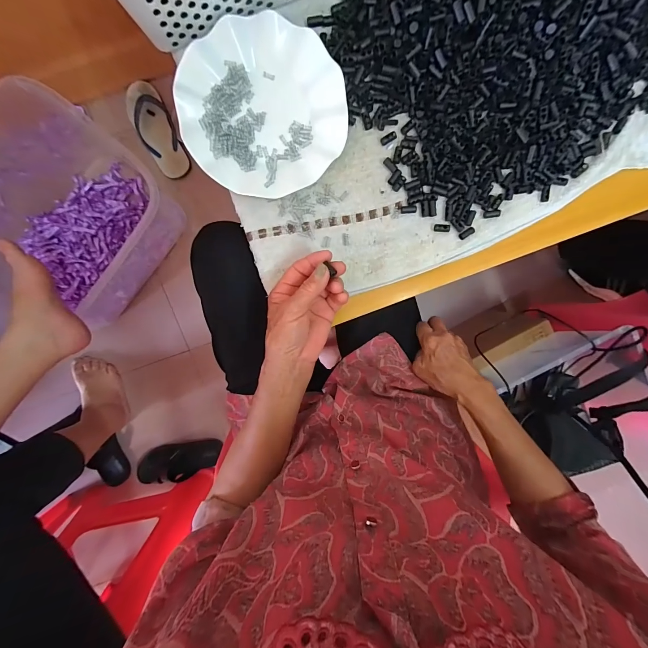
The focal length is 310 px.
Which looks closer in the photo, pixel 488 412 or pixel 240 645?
pixel 240 645

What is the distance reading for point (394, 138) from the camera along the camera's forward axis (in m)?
0.372

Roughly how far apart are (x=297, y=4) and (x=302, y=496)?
0.530 m

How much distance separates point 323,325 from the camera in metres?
0.369

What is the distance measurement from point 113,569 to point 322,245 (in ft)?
4.092

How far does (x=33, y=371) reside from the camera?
51.4 centimetres

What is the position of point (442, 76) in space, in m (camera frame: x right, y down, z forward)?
(0.134, -0.280, 0.349)

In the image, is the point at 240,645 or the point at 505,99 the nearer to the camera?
the point at 240,645

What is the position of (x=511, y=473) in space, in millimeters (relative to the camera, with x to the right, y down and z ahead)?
(238, 189, 392)

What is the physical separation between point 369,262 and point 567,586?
331 millimetres

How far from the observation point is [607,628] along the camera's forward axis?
184mm

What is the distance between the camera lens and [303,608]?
0.208m

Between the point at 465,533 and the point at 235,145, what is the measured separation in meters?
0.450

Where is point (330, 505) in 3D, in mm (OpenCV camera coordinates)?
(7, 177, 301)

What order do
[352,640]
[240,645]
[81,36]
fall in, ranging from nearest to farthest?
[352,640]
[240,645]
[81,36]

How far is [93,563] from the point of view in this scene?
95.6cm

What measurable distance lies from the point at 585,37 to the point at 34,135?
1.071 meters

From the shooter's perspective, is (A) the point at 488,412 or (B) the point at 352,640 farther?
(A) the point at 488,412

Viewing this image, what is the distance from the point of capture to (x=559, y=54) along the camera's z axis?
330mm

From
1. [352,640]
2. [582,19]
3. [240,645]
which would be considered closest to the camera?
[352,640]

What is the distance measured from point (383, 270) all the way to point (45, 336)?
1.878 ft

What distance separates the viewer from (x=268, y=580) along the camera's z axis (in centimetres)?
23.8

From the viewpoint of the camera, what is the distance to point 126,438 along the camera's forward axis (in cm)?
92.9
